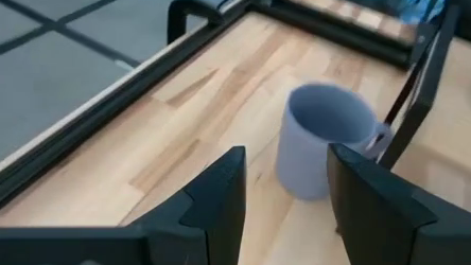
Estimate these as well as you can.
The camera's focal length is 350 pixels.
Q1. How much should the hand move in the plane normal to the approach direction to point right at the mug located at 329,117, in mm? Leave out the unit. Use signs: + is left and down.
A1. (-70, 88)

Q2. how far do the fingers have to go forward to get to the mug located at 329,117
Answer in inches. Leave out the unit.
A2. 9.6

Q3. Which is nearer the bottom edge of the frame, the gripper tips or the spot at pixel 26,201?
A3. the spot at pixel 26,201

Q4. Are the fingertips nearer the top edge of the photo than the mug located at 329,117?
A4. no

